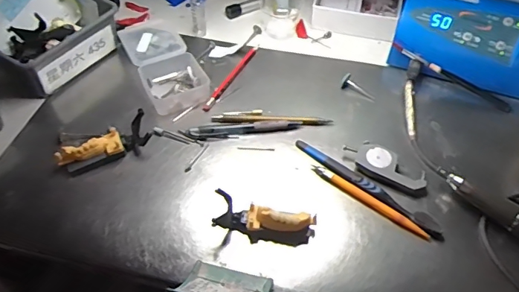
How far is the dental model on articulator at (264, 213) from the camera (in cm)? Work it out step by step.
Edge pixels: (215, 191), (315, 219)
True size across the line of sight ~ 10.3 cm
Size in pixels = sqrt((315 - 215)**2 + (219 - 191)**2) = 104 px
Focal length ~ 470 px
Depth = focal length * true size / size in pixels = 470 * 10.3 / 104 = 46.5 cm
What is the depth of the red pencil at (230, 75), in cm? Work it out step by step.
Edge pixels: (258, 44), (204, 110)
True size across the line of sight ~ 11.5 cm
Size in pixels = sqrt((258 - 204)**2 + (110 - 44)**2) = 85 px
Depth = focal length * true size / size in pixels = 470 * 11.5 / 85 = 63.6 cm
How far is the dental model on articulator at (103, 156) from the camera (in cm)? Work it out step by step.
Edge pixels: (58, 163), (153, 133)
True size across the line of sight ~ 11.3 cm
Size in pixels = sqrt((153 - 58)**2 + (163 - 133)**2) = 100 px
Depth = focal length * true size / size in pixels = 470 * 11.3 / 100 = 53.1 cm
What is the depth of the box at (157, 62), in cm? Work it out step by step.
Edge pixels: (146, 23), (188, 107)
True size across the line of sight ~ 12.5 cm
Size in pixels = sqrt((188 - 146)**2 + (107 - 23)**2) = 94 px
Depth = focal length * true size / size in pixels = 470 * 12.5 / 94 = 62.5 cm
